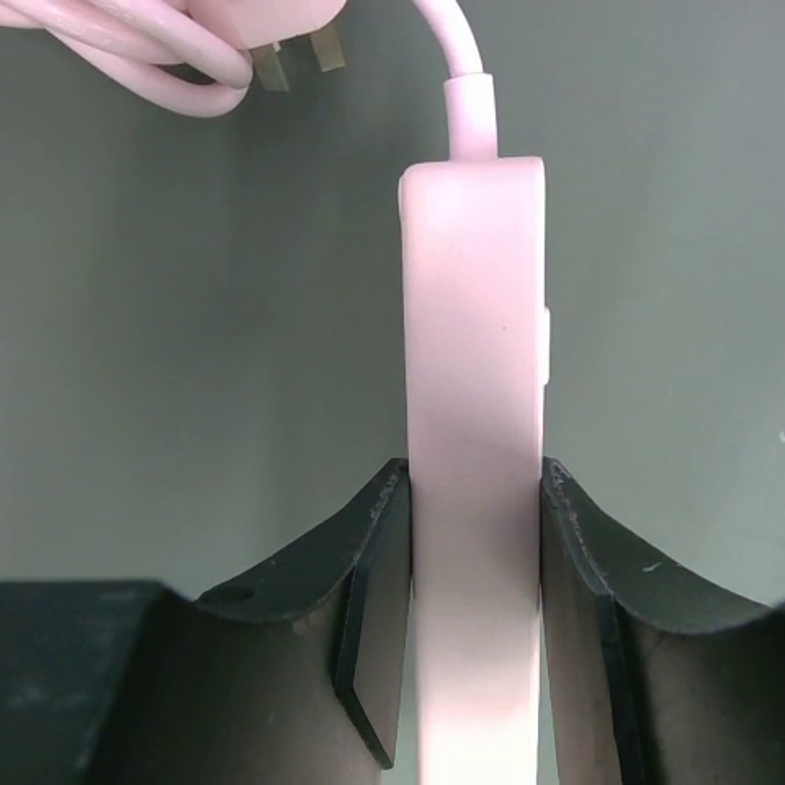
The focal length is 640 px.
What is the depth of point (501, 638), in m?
0.134
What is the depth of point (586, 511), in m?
0.108
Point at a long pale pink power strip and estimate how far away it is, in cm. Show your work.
Pixel: (471, 208)
Edge pixels: (408, 394), (542, 390)
Size in the image = sqrt((542 - 408)^2 + (394 - 390)^2) = 134 px
Actual size: about 2.6 cm
Depth = focal length * actual size / size in the image = 640 * 2.6 / 134 = 12.4 cm
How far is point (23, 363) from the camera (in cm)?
16.3
